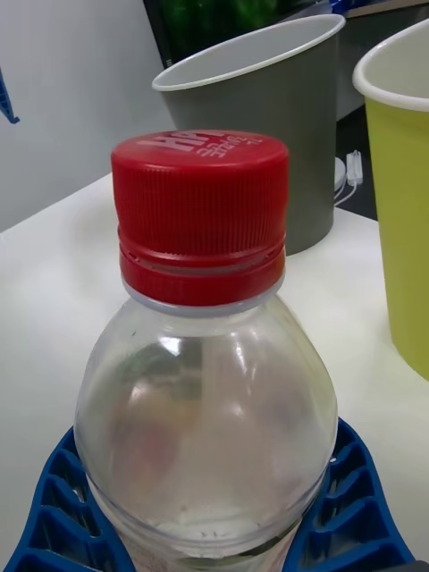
Q1. Is the gray bin at (268, 108) in excess of 0.6 feet from the lens? Answer in JSON.
A1. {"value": true}

